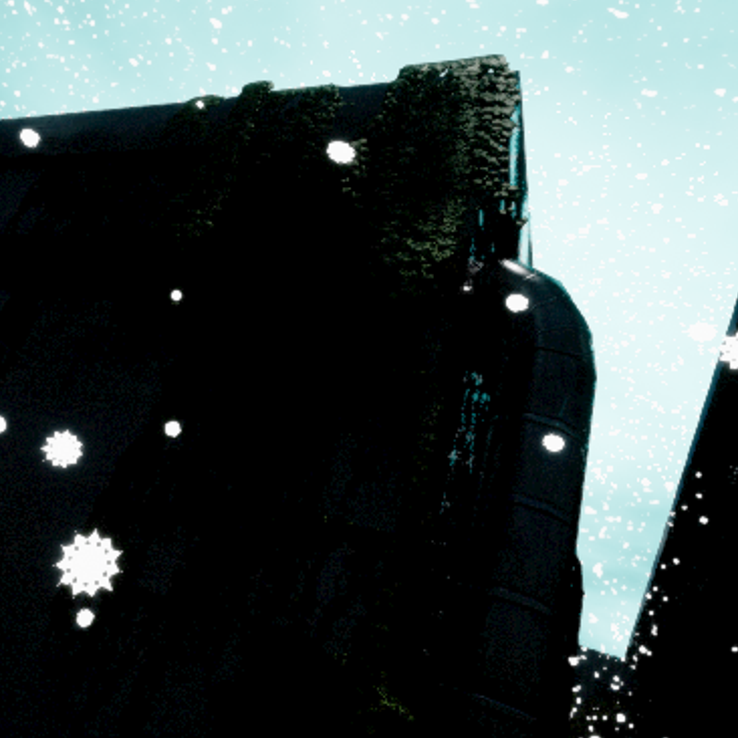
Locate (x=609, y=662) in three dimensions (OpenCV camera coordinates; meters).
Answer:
(19.12, 23.69, 58.34)

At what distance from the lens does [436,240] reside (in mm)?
6066

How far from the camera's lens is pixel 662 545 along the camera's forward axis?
2979 centimetres

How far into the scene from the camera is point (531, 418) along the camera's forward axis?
21.4 ft

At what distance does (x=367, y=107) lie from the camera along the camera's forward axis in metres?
7.70

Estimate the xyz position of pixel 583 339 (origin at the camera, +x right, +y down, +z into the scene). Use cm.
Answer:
(216, -33, 709)

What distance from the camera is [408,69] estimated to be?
7.72m

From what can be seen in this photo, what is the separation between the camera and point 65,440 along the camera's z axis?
8.44ft

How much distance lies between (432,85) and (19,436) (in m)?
6.09

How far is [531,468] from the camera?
629cm

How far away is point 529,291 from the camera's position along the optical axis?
731 cm

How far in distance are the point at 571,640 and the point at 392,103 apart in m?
10.5

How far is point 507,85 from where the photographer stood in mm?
7197

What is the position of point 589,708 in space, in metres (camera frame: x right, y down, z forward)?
(15.95, 25.09, 53.23)

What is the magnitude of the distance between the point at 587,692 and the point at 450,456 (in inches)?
2283
